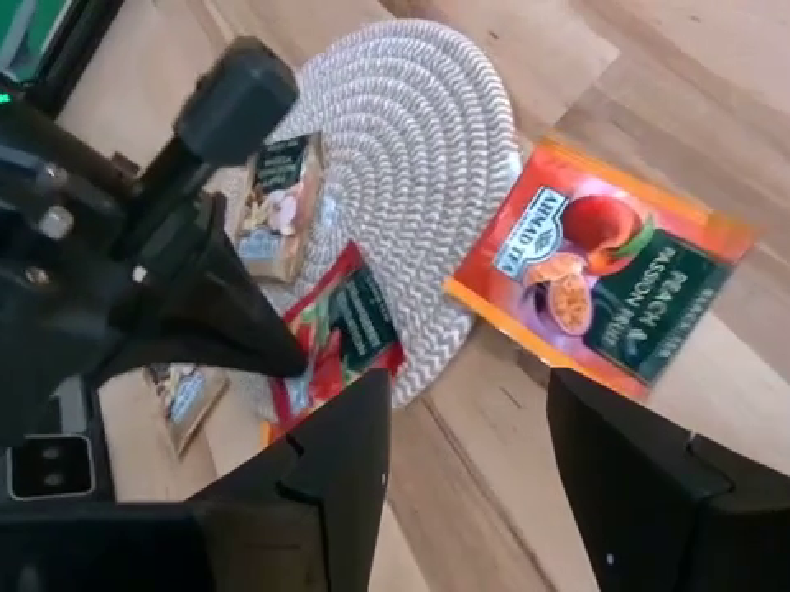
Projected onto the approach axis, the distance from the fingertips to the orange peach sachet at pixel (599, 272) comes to 0.07 meters.
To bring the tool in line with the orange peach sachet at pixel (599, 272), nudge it right.
